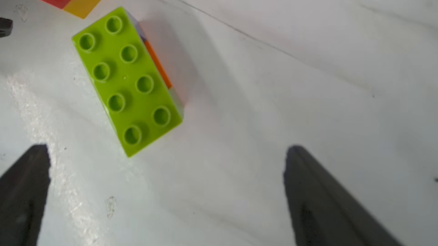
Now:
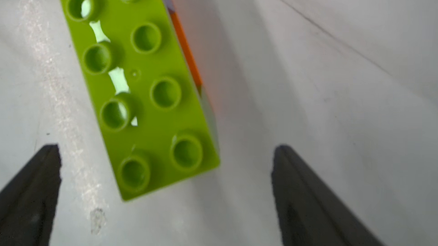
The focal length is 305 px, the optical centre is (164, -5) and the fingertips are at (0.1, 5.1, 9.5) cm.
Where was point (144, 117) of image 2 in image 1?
[134, 101]
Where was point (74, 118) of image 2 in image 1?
[84, 131]
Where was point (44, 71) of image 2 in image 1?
[58, 101]
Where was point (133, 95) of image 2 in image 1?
[125, 90]
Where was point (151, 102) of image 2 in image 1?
[137, 90]
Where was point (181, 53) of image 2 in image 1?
[150, 59]
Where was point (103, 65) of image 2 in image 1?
[105, 75]
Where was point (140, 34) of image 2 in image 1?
[125, 52]
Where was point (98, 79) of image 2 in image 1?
[103, 84]
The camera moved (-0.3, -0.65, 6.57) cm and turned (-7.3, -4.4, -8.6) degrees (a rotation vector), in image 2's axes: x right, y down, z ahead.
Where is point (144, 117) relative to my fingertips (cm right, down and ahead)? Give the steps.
Same point in image 1: (134, 101)
Lens distortion: small
Corrected for the turn = (134, 101) rotated by (7.3, 4.4, 8.6) degrees = (146, 55)
Parallax in y = 55 - 117 = -62 px
Pixels from centre = 55 - (-5) = 60 px
Depth = (focal length * move down - pixels from centre * move ahead) / parallax = (305 * (-0.65) - 60 * 6.57) / (-62) = (-198.25 - 394.2) / (-62) = -592.45 / (-62) = 9.6 cm
Right of the camera ≈ -0.6 cm
Down from the camera ≈ 3.6 cm
From the fingertips = (right, down, depth) - fingertips = (-0.6, 3.6, 9.6) - (0.1, 5.1, 9.5) = (-0.7, -1.5, 0.1) cm
Between the fingers? maybe
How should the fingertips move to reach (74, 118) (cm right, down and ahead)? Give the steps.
Same point in image 1: (84, 131)
Lens distortion: small
Corrected for the turn = (84, 131) rotated by (7.3, 4.4, 8.6) degrees = (96, 74)
Parallax in y = 74 - 118 = -44 px
Pixels from centre = 74 - (-5) = 79 px
Depth = (focal length * move down - pixels from centre * move ahead) / parallax = (305 * (-0.65) - 79 * 6.57) / (-44) = (-198.25 - 519.03) / (-44) = -717.28 / (-44) = 16.3 cm
Right of the camera ≈ -4.8 cm
Down from the camera ≈ 6.1 cm
From the fingertips = (right, down, depth) - fingertips = (-4.8, 6.1, 16.3) - (0.1, 5.1, 9.5) = (-4.9, 1.0, 6.8) cm
Between the fingers? no
